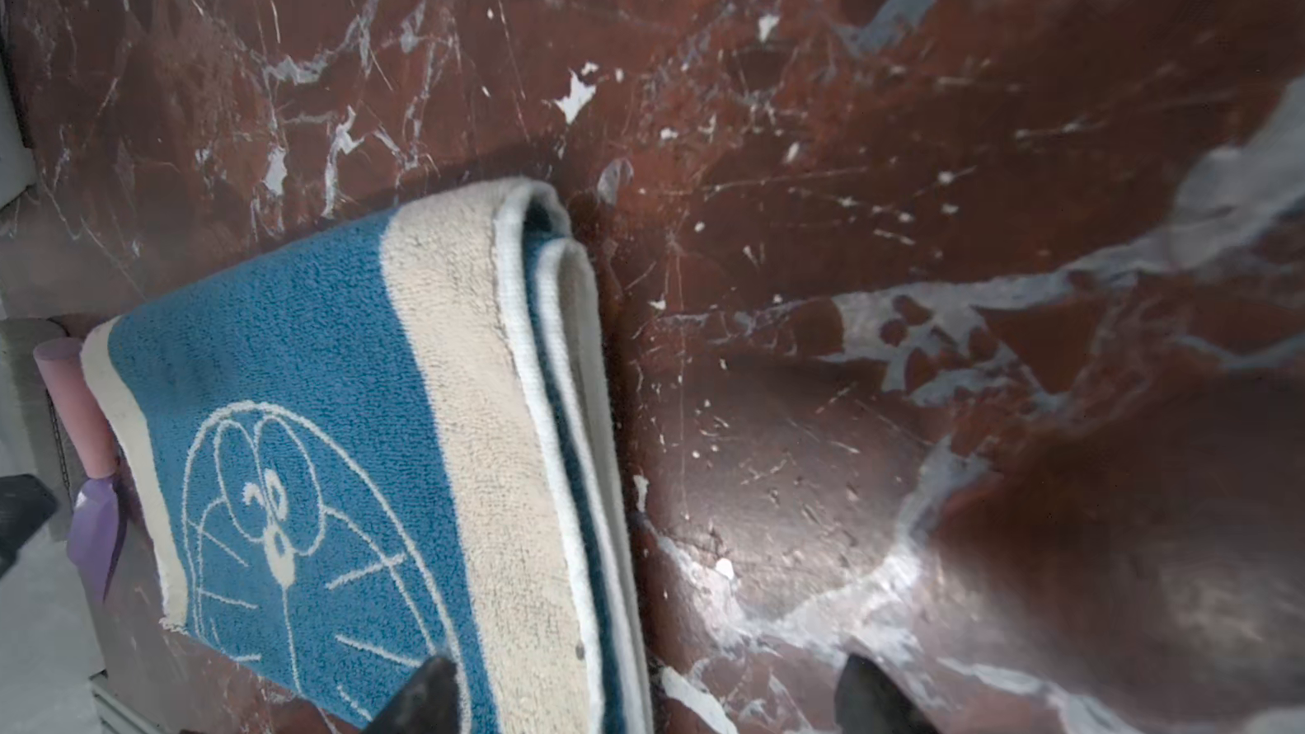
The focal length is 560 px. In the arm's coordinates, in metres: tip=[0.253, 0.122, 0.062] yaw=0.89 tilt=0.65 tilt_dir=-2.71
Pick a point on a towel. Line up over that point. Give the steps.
Towel: at (356, 402)
Where the gripper would land: (757, 542)
Offset right in the image ≈ -0.131 m
Offset up in the image ≈ 0.020 m
Image right, in the arm's axes = (cos(yaw), sin(yaw)) = (cos(0.89), sin(0.89)) = (0.629, 0.777)
Image up, in the arm's axes = (-sin(yaw), cos(yaw)) = (-0.777, 0.629)
Move = offset right × image right + offset up × image up = -0.131 × (0.629, 0.777) + 0.020 × (-0.777, 0.629) = (-0.098, -0.089) m
New position = tip + move = (0.253, 0.122) + (-0.098, -0.089) = (0.155, 0.033) m
Length of the move = √((-0.098)² + (-0.089)²) = 0.132 m
Lined up to begin with (within 0.02 m)? 0.132 ≥ 0.02, so no
